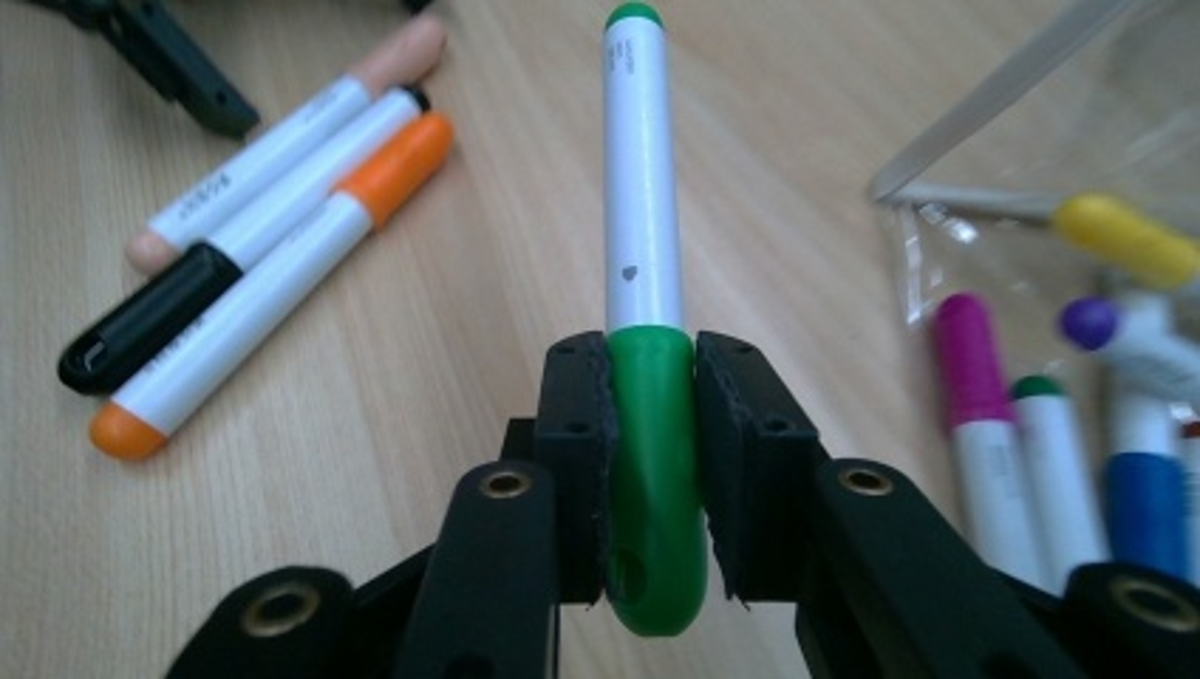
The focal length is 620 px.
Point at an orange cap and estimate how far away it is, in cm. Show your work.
Location: (386, 179)
Edges: (383, 147), (419, 183)
Apparent span = √((419 − 383)² + (183 − 147)²) = 51 px
Physical span ≈ 1.6 cm
Depth = focal length × physical span ÷ apparent span = 620 × 1.6 ÷ 51 = 19.5 cm
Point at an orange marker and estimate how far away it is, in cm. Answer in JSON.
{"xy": [165, 391], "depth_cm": 14.7}
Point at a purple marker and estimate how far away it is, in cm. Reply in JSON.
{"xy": [994, 479], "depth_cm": 16.6}
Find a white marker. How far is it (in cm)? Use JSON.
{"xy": [1068, 521], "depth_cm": 16.2}
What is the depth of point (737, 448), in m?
0.079
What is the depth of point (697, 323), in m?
0.195
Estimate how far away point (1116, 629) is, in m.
0.053
